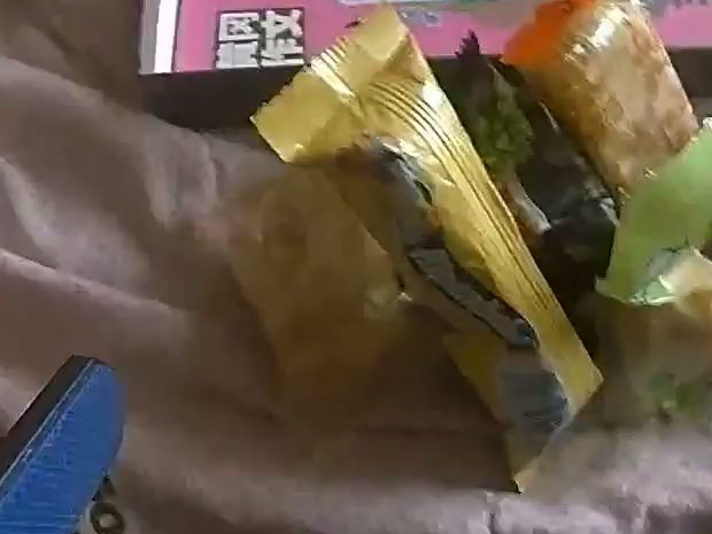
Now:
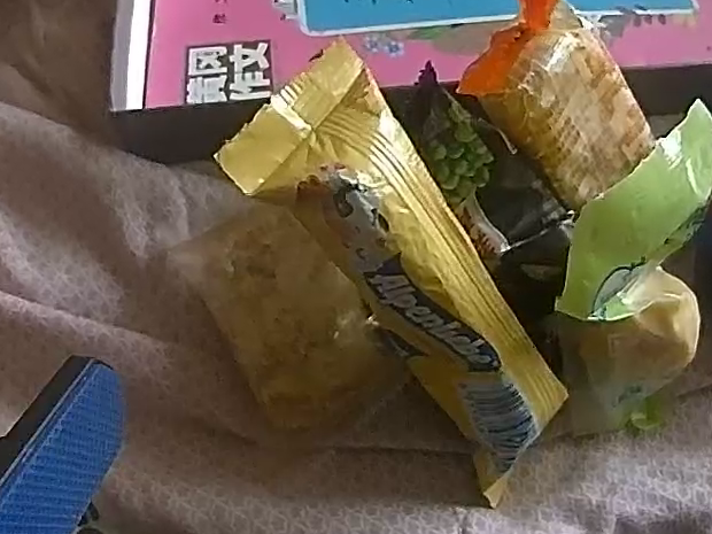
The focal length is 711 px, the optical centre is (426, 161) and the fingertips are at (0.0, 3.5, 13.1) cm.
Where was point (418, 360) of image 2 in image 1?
[453, 337]
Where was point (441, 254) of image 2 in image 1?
[483, 229]
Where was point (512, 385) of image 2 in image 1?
[550, 367]
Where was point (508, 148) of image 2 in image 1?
[550, 123]
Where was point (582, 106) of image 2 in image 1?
[627, 82]
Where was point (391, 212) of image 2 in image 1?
[434, 184]
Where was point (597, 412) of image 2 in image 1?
[630, 398]
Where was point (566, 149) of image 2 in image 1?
[610, 126]
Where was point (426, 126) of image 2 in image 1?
[469, 97]
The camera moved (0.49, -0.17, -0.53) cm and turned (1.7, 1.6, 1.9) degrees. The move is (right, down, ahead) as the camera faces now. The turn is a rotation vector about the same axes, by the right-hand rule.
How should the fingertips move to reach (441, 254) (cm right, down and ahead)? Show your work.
Match in image 1: (483, 229)
Lens distortion: small
With the camera's turn undone = (483, 229) rotated by (-1.7, -1.6, -1.9) degrees = (466, 249)
Shift in x = 466 - 441 = 25 px
Pixels from centre = 466 - 426 = 40 px
Depth = (focal length * move right - pixels from centre * move ahead) / shift = (711 * 0.49 - 40 * (-0.53)) / 25 = (348.39 - (-21.2)) / 25 = 369.59 / 25 = 14.8 cm
Right of the camera = (x - centre x) * depth / focal length = (441 - 426) * 14.8 / 711 = 0.3 cm
Down from the camera = (y - centre y) * depth / focal length = (254 - 161) * 14.8 / 711 = 1.9 cm
Offset = (right, down, depth) - fingertips = (0.3, 1.9, 14.8) - (0.0, 3.5, 13.1) = (0.3, -1.6, 1.7) cm
Is that point where the fingertips would close? no
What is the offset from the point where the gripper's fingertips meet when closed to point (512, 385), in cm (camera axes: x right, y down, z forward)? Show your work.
Match in image 1: (550, 367)
Lens distortion: small
With the camera's turn undone = (550, 367) rotated by (-1.7, -1.6, -1.9) degrees = (538, 385)
Shift in x = 538 - 512 = 26 px
Pixels from centre = 538 - 426 = 112 px
Depth = (focal length * move right - pixels from centre * move ahead) / shift = (711 * 0.49 - 112 * (-0.53)) / 26 = (348.39 - (-59.36)) / 26 = 407.75 / 26 = 15.7 cm
Right of the camera: about 2.0 cm
Down from the camera: about 5.2 cm
Offset = (right, down, depth) - fingertips = (2.0, 5.2, 15.7) - (0.0, 3.5, 13.1) = (2.0, 1.7, 2.6) cm
Is that point where the fingertips would close? no
